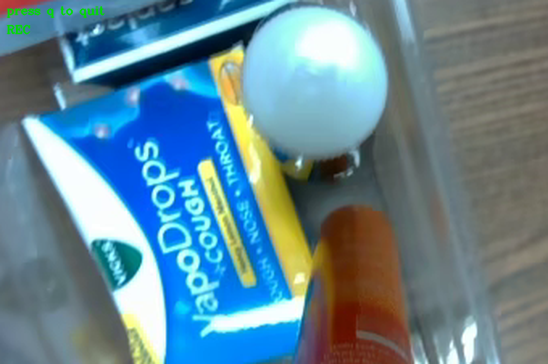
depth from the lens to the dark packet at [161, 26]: 16 centimetres
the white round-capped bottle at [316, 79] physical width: 3 centimetres
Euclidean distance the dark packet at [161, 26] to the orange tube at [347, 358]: 13 centimetres
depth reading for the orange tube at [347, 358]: 10 centimetres
